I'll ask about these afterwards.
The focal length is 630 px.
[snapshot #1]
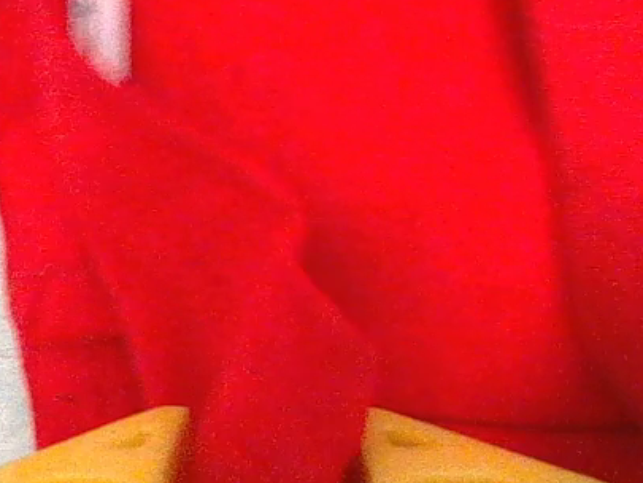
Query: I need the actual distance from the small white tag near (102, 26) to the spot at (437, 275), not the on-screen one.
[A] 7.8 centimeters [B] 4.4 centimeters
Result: [A] 7.8 centimeters
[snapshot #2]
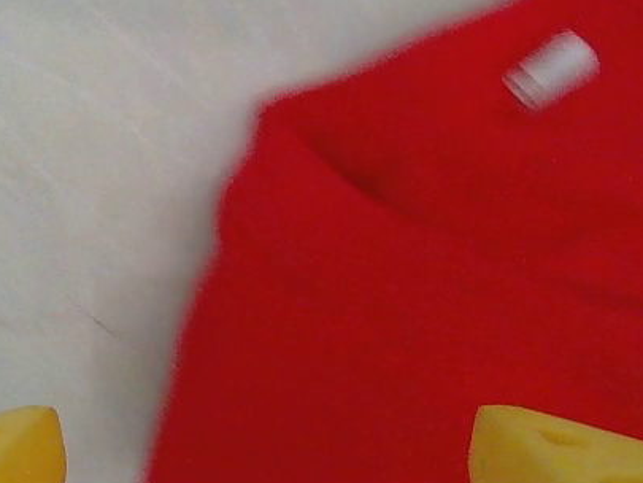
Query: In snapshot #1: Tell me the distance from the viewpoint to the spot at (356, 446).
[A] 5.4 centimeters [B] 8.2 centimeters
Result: [B] 8.2 centimeters
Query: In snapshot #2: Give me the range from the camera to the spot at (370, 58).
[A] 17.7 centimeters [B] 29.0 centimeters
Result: [A] 17.7 centimeters
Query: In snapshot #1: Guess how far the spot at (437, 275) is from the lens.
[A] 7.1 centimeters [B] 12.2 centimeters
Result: [B] 12.2 centimeters
